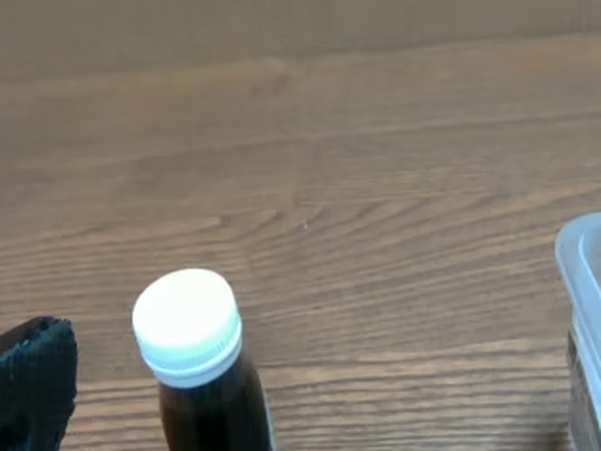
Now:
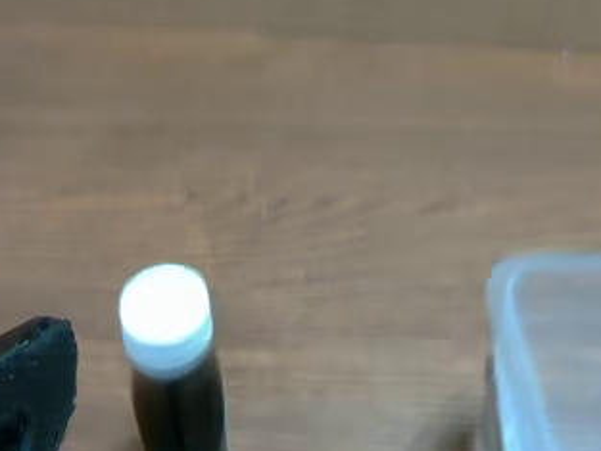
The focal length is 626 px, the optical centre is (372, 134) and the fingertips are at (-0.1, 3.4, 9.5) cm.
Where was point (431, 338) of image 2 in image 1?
[502, 333]
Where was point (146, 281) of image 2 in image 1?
[163, 286]
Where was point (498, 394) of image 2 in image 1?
[586, 377]
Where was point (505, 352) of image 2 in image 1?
[588, 326]
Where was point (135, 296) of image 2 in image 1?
[150, 303]
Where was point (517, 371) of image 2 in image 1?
out of view
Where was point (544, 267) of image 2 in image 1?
out of view
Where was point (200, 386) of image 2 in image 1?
[234, 393]
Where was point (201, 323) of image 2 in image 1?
[227, 325]
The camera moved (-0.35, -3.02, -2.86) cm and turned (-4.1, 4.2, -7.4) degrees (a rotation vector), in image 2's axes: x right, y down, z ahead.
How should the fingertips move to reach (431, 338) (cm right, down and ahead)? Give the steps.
Same point in image 1: (502, 333)
Lens distortion: small
With the camera's turn undone = (502, 333) rotated by (4.1, -4.2, 7.4) degrees = (430, 295)
Disparity in y = 295 − 338 = -43 px
Pixels from centre = 295 − 134 = 161 px
Depth = (focal length × move down − pixels from centre × move ahead) ÷ disparity = (626 × (-3.02) − 161 × (-2.86)) ÷ (-43) = (-1890.52 − (-460.46)) ÷ (-43) = -1430.06 ÷ (-43) = 33.3 cm
Right of the camera = (x − centre x) × depth ÷ focal length = (431 − 372) × 33.3 ÷ 626 = 3.1 cm
Down from the camera = (y − centre y) × depth ÷ focal length = (338 − 134) × 33.3 ÷ 626 = 10.9 cm
Offset = (right, down, depth) − fingertips = (3.1, 10.9, 33.3) − (-0.1, 3.4, 9.5) = (3.2, 7.5, 23.8) cm
Between the fingers? no
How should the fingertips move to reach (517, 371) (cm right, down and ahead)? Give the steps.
Same point in image 1: out of view, so can't triangulate
Depth by eye ≈ 22.1 cm
Right of the camera = (x − centre x) × depth ÷ focal length = (517 − 372) × 22.1 ÷ 626 = 5.1 cm
Down from the camera = (y − centre y) × depth ÷ focal length = (371 − 134) × 22.1 ÷ 626 = 8.4 cm
Offset = (right, down, depth) − fingertips = (5.1, 8.4, 22.1) − (-0.1, 3.4, 9.5) = (5.2, 5.0, 12.6) cm
Between the fingers? no
